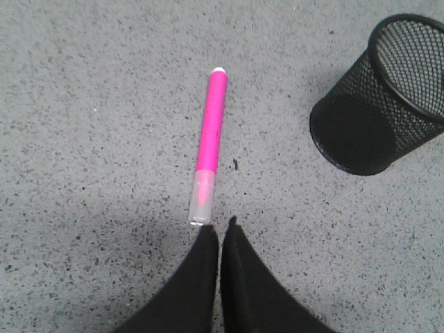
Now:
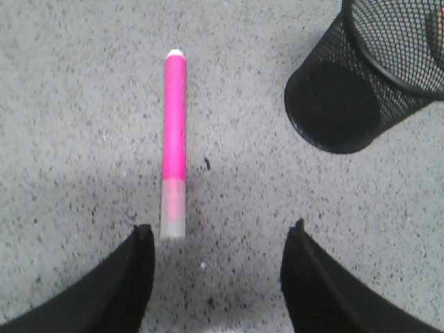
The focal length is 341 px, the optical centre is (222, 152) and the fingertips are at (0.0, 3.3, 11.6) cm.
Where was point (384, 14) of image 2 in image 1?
[407, 51]
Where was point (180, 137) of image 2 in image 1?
[216, 137]
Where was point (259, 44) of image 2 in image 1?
[291, 73]
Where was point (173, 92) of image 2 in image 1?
[214, 101]
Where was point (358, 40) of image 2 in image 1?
[381, 67]
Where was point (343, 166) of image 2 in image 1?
[358, 186]
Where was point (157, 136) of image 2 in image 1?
[195, 135]
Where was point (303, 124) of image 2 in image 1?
[324, 144]
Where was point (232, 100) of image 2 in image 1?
[263, 115]
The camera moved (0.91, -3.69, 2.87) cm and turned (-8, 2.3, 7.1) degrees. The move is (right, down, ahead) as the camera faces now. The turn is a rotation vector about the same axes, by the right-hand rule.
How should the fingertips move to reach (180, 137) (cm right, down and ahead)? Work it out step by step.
Match in image 1: (216, 137)
Lens distortion: small
Corrected for the turn = (216, 137) rotated by (8, -2.3, -7.1) degrees = (197, 90)
Disparity in y = 90 - 137 = -47 px
Pixels from centre = 90 - 152 = -62 px
Depth = (focal length · move down - pixels from centre · move ahead) / disparity = (341 · (-3.69) - (-62) · 2.87) / (-47) = (-1258.29 - (-177.94)) / (-47) = -1080.35 / (-47) = 23.0 cm
Right of the camera = (x - centre x) · depth / focal length = (180 - 222) · 23.0 / 341 = -2.8 cm
Down from the camera = (y - centre y) · depth / focal length = (137 - 152) · 23.0 / 341 = -1.0 cm
From the fingertips = (right, down, depth) - fingertips = (-2.8, -1.0, 23.0) - (0.0, 3.3, 11.6) = (-2.8, -4.3, 11.4) cm
If I closed now, would that point be between the fingertips? no
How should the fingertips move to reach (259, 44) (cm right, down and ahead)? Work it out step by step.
Match in image 1: (291, 73)
Lens distortion: small
Corrected for the turn = (291, 73) rotated by (8, -2.3, -7.1) degrees = (266, 14)
Disparity in y = 14 - 44 = -30 px
Pixels from centre = 14 - 152 = -138 px
Depth = (focal length · move down - pixels from centre · move ahead) / disparity = (341 · (-3.69) - (-138) · 2.87) / (-30) = (-1258.29 - (-396.06)) / (-30) = -862.23 / (-30) = 28.7 cm
Right of the camera = (x - centre x) · depth / focal length = (259 - 222) · 28.7 / 341 = 3.1 cm
Down from the camera = (y - centre y) · depth / focal length = (44 - 152) · 28.7 / 341 = -9.1 cm
From the fingertips = (right, down, depth) - fingertips = (3.1, -9.1, 28.7) - (0.0, 3.3, 11.6) = (3.1, -12.4, 17.1) cm
If I closed now, would that point be between the fingertips? no
